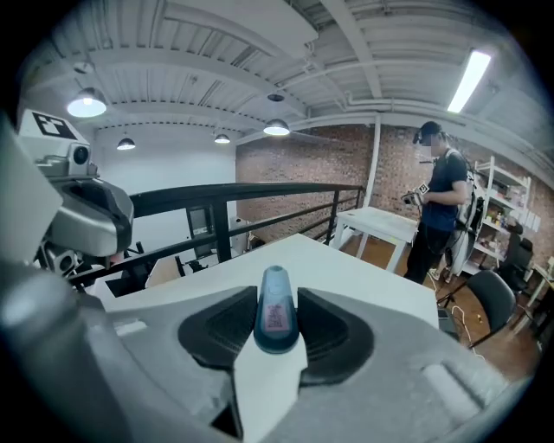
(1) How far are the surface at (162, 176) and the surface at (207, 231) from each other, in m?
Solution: Approximately 3.193m
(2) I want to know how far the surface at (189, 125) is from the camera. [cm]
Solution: Approximately 366.1cm
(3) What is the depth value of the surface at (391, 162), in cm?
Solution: Approximately 198.8cm
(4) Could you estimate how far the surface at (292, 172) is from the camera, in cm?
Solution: Approximately 372.6cm
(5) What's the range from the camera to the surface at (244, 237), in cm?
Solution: Approximately 619.1cm
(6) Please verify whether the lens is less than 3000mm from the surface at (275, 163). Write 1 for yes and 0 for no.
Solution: 0
